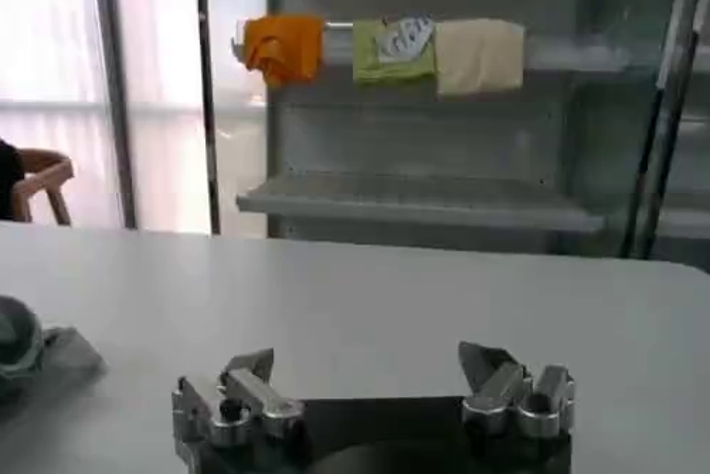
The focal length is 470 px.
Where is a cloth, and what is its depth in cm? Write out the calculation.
Position in the image: (476, 43)
Edge pixels: (437, 56), (522, 56)
Size in pixels = 522 - 437 = 85 px
Real size: about 18.6 cm
Depth = focal length * real size / size in pixels = 470 * 18.6 / 85 = 102.8 cm
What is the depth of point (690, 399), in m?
0.324
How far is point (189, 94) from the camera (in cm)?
175.9
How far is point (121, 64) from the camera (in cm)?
176.9
